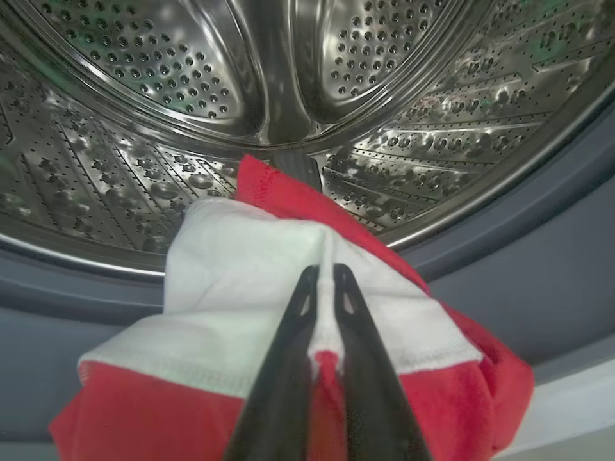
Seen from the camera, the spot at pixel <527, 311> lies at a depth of 141 mm.
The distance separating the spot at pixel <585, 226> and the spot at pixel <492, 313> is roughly 59 mm.
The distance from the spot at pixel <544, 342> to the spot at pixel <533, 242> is 52 mm.
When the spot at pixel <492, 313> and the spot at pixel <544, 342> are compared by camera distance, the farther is the spot at pixel <492, 313>.
